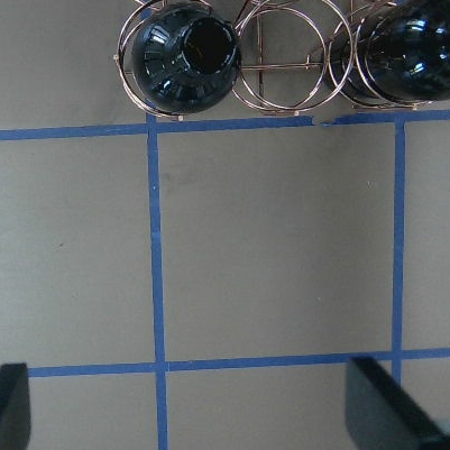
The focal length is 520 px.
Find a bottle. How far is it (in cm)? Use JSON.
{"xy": [185, 48], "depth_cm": 23.6}
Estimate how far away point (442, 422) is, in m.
0.531
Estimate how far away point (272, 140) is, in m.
0.497
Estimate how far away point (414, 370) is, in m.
0.524
